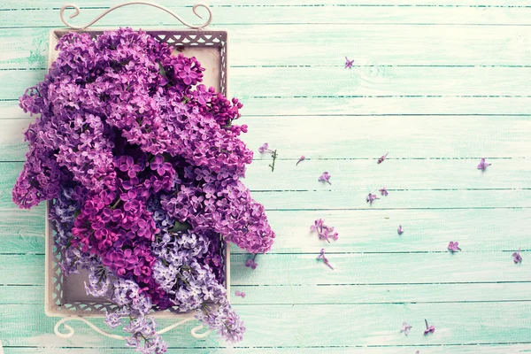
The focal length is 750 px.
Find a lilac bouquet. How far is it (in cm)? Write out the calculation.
Position in the image: (140, 180)
Edge pixels: (87, 34), (227, 339)
Size in the image = √((227 − 87)² + (339 − 34)²) = 336 px
True size ≈ 42.0 cm
Depth = focal length × true size / size in the image = 750 × 42.0 / 336 = 93.8 cm
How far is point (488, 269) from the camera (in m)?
1.12
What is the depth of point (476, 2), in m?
1.13
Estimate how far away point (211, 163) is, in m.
0.92
